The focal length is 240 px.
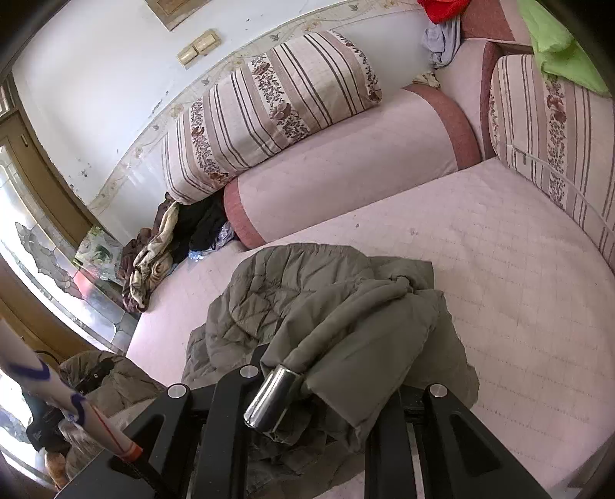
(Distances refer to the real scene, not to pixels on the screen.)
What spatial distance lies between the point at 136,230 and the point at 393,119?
1.39 metres

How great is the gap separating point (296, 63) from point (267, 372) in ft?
2.38

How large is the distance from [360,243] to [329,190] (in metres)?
0.20

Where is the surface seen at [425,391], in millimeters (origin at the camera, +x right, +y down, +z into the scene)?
(44, 46, 68)

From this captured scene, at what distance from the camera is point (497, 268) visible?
300mm

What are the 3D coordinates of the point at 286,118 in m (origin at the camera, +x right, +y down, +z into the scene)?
(-0.047, -0.392, 0.544)

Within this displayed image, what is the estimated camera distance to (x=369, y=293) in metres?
0.09

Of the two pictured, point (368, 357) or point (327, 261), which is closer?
point (368, 357)

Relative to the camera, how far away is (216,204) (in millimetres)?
815

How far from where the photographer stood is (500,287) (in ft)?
0.91

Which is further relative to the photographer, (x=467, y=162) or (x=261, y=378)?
(x=467, y=162)

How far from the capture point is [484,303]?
0.919 ft

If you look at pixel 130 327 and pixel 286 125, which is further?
pixel 130 327

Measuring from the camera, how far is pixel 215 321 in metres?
0.39

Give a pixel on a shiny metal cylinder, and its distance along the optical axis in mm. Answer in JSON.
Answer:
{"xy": [271, 397], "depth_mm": 64}

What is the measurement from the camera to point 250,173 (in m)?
0.68

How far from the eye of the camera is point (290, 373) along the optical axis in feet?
0.23

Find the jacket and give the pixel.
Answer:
(308, 292)

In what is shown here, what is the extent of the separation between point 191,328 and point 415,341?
0.65 m

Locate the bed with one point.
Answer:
[519, 269]
